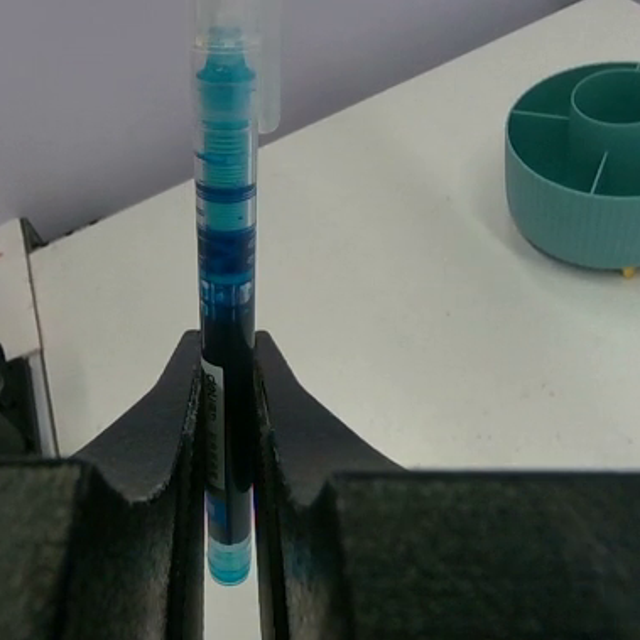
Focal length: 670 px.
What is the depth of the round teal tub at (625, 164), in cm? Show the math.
Real size ~ 14.8 cm
Edges: (623, 63), (623, 271)
Size in pixels = 271 - 63 = 208 px
Depth = focal length * real size / size in pixels = 670 * 14.8 / 208 = 47.7 cm
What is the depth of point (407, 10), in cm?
71.8
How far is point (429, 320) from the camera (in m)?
0.516
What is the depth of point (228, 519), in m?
0.125
